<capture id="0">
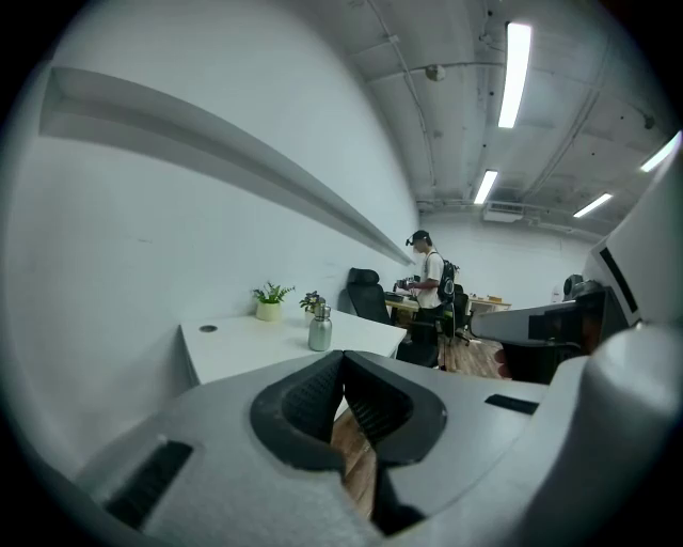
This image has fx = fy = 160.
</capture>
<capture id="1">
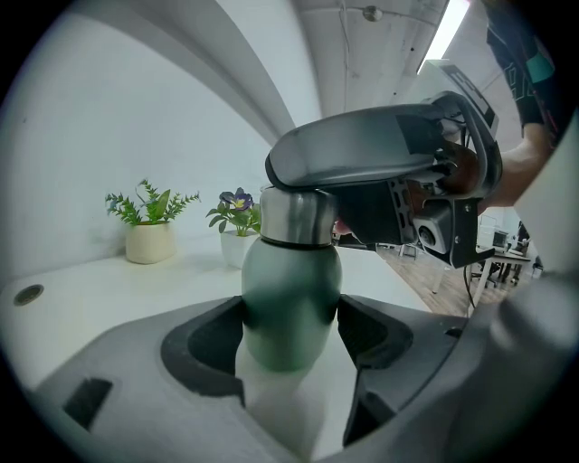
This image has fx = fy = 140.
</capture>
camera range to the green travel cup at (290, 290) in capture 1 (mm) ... 63
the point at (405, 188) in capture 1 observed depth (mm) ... 100
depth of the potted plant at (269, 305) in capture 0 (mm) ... 667
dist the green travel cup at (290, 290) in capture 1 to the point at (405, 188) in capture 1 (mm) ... 131
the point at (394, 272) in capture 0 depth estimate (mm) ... 2773
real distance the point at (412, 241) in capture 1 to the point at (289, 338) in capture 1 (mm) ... 139
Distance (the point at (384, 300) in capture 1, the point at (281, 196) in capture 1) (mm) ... 226
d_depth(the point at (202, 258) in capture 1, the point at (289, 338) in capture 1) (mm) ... 214
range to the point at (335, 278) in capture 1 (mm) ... 72
